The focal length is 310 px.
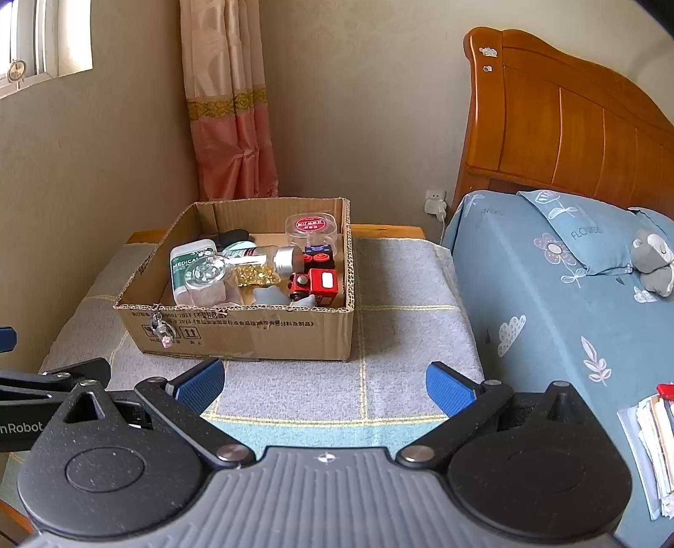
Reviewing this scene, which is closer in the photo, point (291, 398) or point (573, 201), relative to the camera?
point (291, 398)

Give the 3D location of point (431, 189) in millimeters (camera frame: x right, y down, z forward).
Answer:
(434, -408, 1192)

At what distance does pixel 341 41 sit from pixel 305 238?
0.901 m

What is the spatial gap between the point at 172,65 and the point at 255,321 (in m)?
0.820

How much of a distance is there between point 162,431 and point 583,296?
0.821m

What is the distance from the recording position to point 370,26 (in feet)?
2.602

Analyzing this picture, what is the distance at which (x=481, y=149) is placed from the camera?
2.884 feet

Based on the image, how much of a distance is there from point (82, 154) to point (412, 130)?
1058 millimetres

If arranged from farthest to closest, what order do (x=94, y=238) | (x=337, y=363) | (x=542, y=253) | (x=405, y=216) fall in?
(x=405, y=216)
(x=542, y=253)
(x=94, y=238)
(x=337, y=363)

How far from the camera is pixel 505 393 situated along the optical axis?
7.9 cm

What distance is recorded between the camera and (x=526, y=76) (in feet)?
2.392

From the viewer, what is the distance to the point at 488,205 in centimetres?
86.7

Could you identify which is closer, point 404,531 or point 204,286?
point 404,531

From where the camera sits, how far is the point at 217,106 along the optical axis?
2.305 feet

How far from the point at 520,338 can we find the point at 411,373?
44.8cm

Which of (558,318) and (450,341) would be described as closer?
(450,341)

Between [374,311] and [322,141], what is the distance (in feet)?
3.012

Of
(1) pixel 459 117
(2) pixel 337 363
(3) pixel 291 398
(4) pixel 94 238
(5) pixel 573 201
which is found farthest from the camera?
(1) pixel 459 117

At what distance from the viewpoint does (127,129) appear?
0.531 meters

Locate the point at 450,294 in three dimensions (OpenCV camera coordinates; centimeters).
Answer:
(17.5, 0.7, 41.5)

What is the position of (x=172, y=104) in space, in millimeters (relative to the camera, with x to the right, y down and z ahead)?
(-428, -513, 689)

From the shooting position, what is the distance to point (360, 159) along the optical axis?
3.729ft

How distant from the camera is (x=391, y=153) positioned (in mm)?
1108
